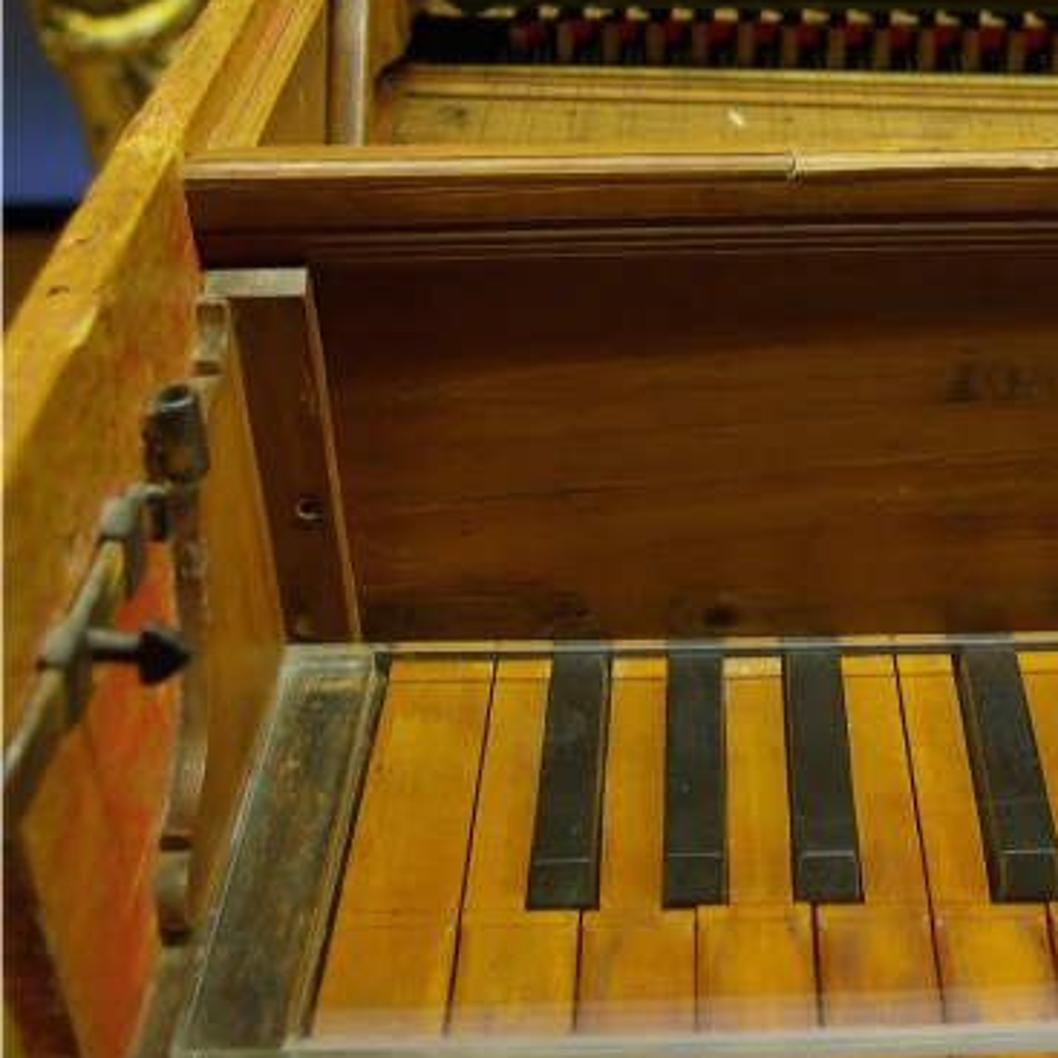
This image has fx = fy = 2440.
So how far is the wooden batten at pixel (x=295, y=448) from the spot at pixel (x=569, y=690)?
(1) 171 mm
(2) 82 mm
2
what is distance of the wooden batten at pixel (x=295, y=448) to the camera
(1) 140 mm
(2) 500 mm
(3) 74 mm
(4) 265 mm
2
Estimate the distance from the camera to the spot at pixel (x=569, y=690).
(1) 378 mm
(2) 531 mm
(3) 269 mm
2
